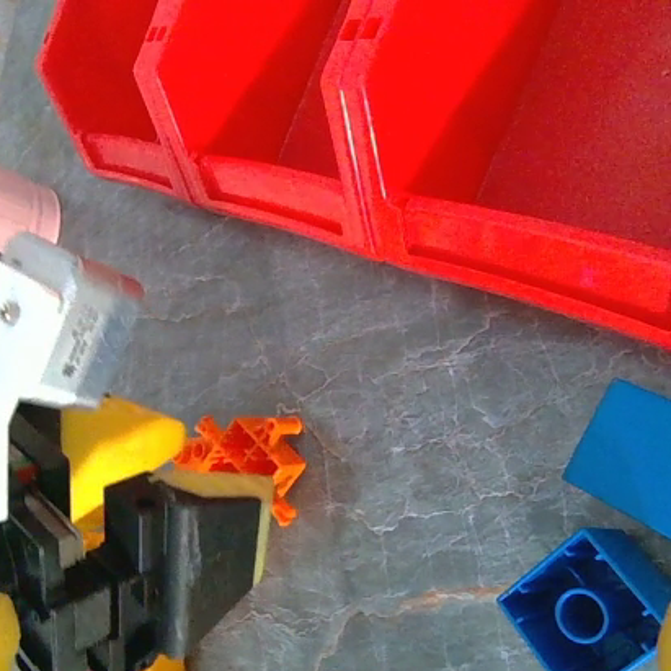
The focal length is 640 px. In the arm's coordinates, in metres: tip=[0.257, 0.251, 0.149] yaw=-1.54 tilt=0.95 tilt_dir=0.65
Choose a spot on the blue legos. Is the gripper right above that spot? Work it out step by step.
Blue legos: at (588, 613)
Where the gripper would land: (571, 599)
Error right in the image ≈ 0.002 m
Error up in the image ≈ -0.003 m
Image right, in the arm's axes = (cos(yaw), sin(yaw)) = (cos(-1.54), sin(-1.54)) = (0.031, -1.000)
Image up, in the arm's axes = (-sin(yaw), cos(yaw)) = (1.000, 0.031)
Move = error right · image right + error up · image up = 0.002 · (0.031, -1.000) + (-0.003) · (1.000, 0.031) = (-0.003, -0.002) m
New position = tip + move = (0.257, 0.251) + (-0.003, -0.002) = (0.254, 0.249) m
Length of the move = √((-0.003)² + (-0.002)²) = 0.004 m
Lined up (within 0.02 m)? 0.004 < 0.02, so yes
